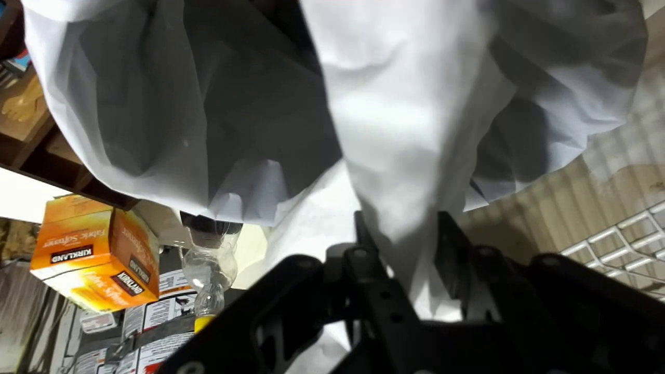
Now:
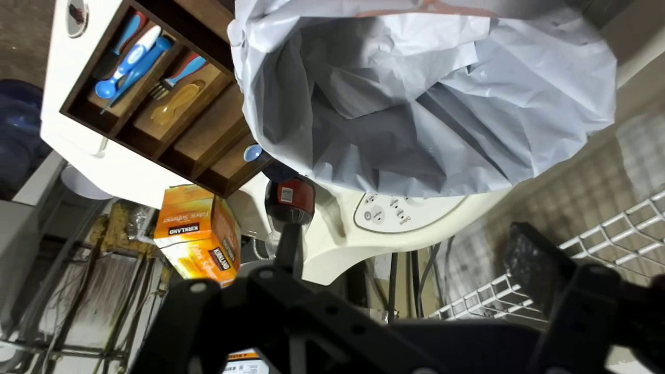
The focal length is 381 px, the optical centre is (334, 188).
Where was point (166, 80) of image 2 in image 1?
[11, 61]
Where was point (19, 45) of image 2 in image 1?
out of view
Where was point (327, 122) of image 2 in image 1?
[232, 129]
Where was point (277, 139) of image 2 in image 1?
[140, 167]
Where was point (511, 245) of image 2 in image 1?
on the gripper
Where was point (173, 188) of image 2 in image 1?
[59, 199]
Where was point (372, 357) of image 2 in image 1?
on the gripper
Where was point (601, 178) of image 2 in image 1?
hidden
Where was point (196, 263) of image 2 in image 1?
[96, 291]
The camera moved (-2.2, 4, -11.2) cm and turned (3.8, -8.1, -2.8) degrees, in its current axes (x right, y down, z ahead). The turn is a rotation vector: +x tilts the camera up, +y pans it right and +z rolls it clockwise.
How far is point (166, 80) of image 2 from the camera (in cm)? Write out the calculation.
In image 1: (11, 61)
Lens distortion: small
Corrected for the turn = (11, 61) rotated by (-3.8, 8.1, 2.8) degrees = (104, 87)
Shift in x = 104 - 166 = -62 px
Pixels from centre = 104 - 334 = -230 px
Depth = (focal length * move right - pixels from centre * move ahead) / shift = (381 * (-2.2) - (-230) * (-11.2)) / (-62) = (-838.2 - 2576) / (-62) = -3414.2 / (-62) = 55.1 cm
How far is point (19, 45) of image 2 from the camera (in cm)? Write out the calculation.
In image 1: out of view, so can't triangulate
Depth ~ 149.8 cm
